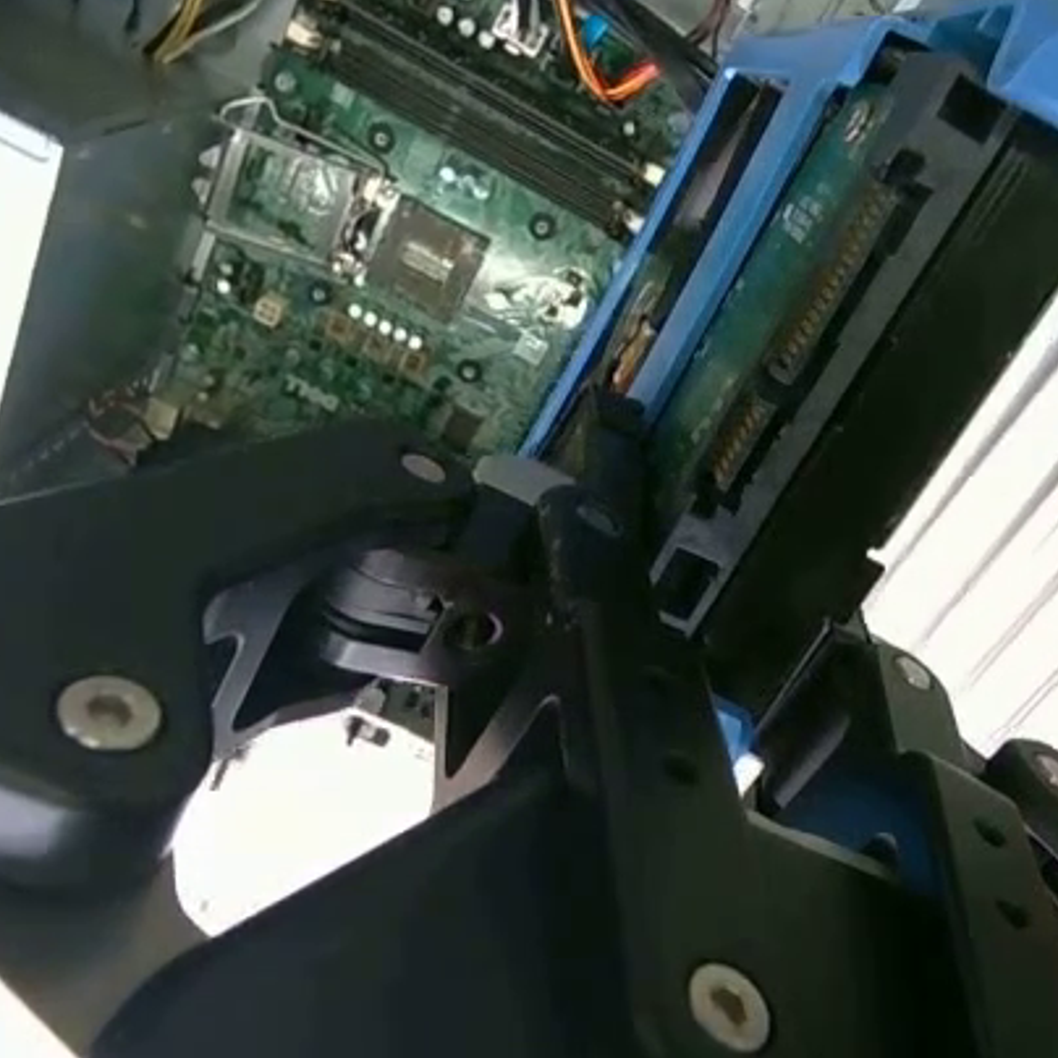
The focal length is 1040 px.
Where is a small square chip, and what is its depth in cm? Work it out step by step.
Pixel: (428, 260)
Opposite edges: (383, 236), (473, 285)
Span in pixels = sqrt((473 - 383)^2 + (285 - 236)^2) = 102 px
Actual span: about 4.3 cm
Depth = focal length * actual span / span in pixels = 1040 * 4.3 / 102 = 43.8 cm
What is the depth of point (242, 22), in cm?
41.9
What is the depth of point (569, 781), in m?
0.082
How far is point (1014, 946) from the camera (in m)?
0.080
